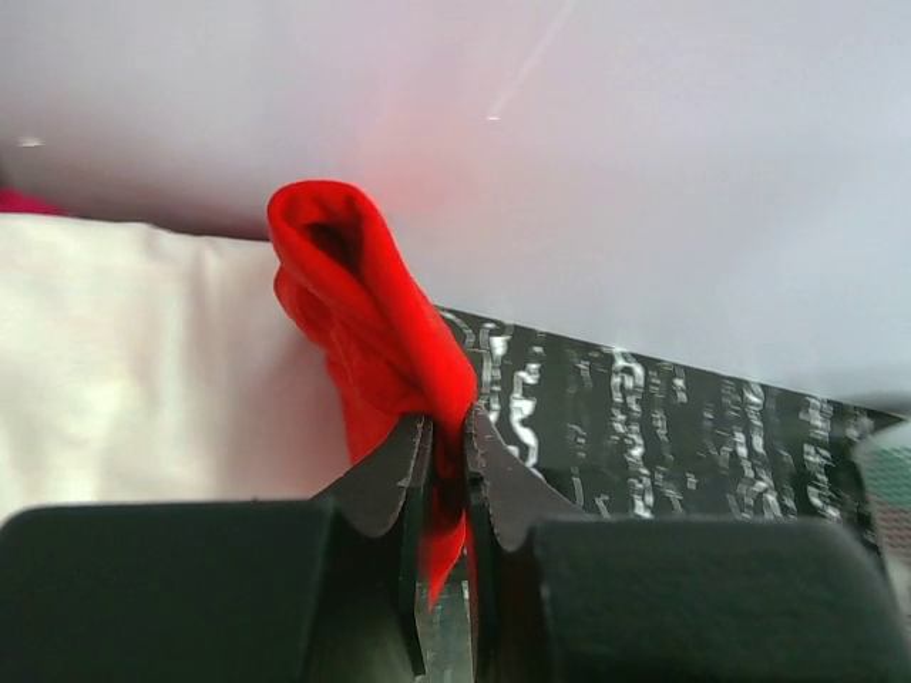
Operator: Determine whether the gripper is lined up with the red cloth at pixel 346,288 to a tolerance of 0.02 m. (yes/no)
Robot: No
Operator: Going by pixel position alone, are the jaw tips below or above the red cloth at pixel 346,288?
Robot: Below
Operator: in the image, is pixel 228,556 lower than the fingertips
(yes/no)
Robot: Yes
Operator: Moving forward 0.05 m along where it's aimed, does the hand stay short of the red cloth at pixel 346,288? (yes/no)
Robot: No
